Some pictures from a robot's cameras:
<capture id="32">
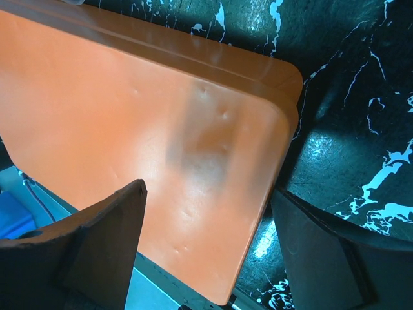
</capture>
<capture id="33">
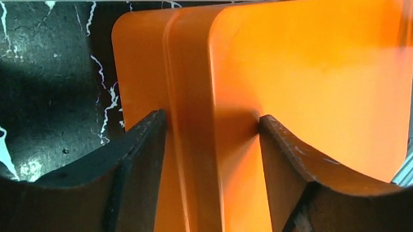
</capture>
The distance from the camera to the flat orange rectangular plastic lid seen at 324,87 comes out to 19.0 cm.
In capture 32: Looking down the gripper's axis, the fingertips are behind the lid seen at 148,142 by 3.2 cm.
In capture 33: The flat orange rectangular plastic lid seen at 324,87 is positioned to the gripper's right.
